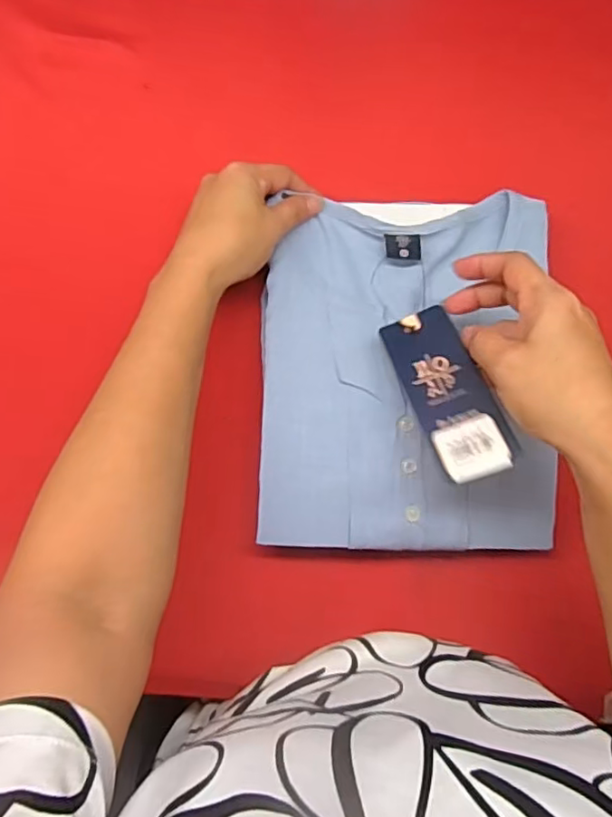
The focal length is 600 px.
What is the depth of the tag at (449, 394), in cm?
36.3
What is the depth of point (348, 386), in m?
0.411
